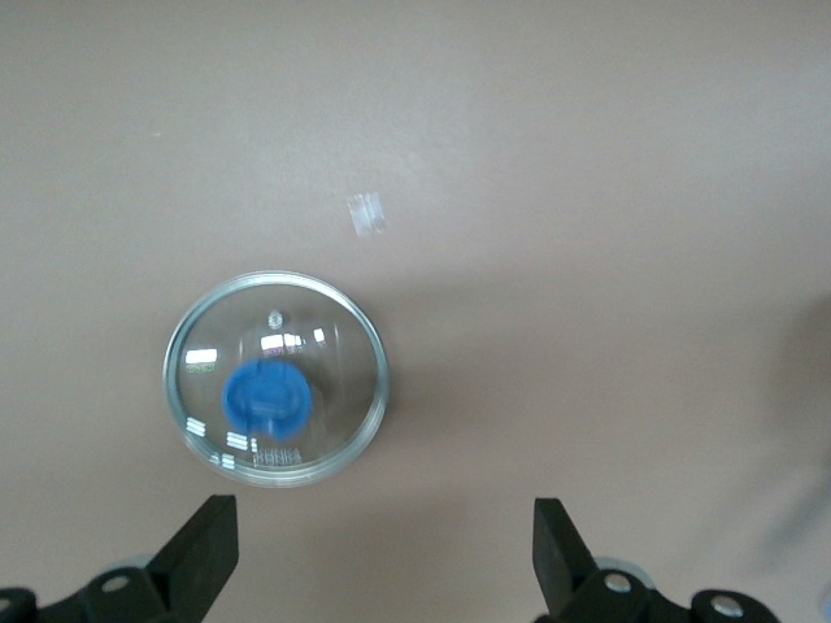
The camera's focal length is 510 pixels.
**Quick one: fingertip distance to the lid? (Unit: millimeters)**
approx. 212 mm

